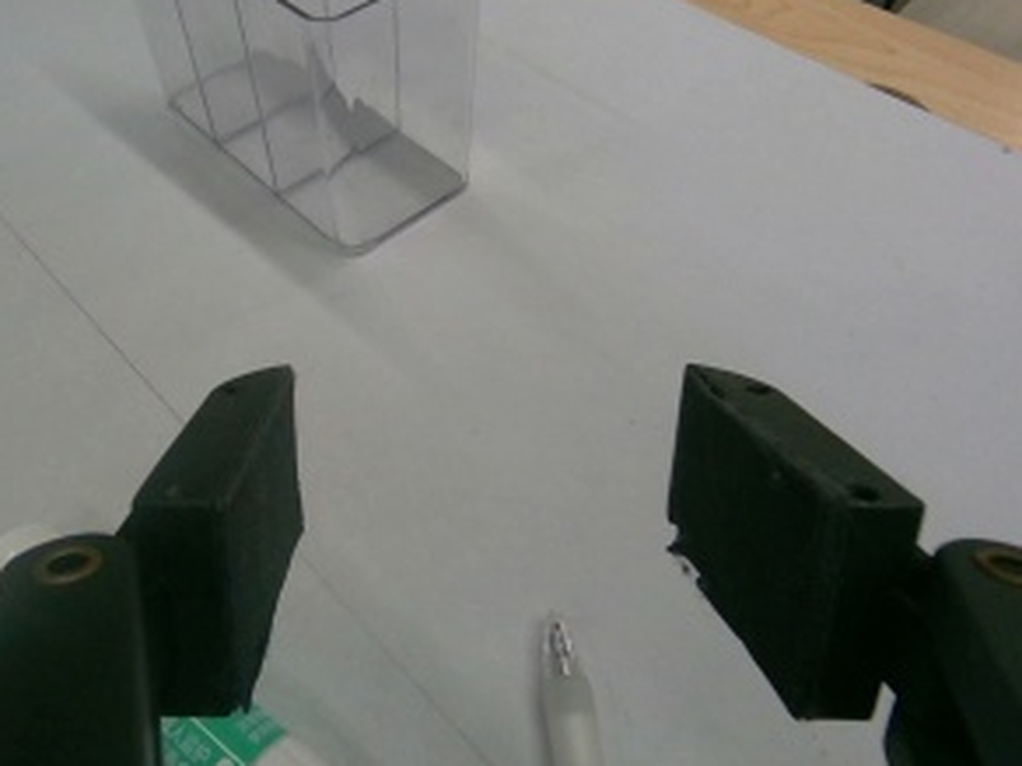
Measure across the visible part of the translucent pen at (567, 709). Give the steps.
True size ≈ 1.3 cm
Endpoints: (539, 714), (594, 705)
Size in pixels = √((594 − 539)² + (714 − 705)²) = 56 px
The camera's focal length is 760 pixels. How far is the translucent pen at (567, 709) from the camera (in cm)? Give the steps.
Distance from the camera = focal length × true size ÷ size in pixels = 760 × 1.3 ÷ 56 = 17.6 cm
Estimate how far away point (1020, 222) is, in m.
0.266
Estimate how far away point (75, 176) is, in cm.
29.2
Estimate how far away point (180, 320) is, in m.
0.249
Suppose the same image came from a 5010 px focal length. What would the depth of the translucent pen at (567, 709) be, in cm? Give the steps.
Distance from the camera = focal length × true size ÷ size in pixels = 5010 × 1.3 ÷ 56 = 116.3 cm
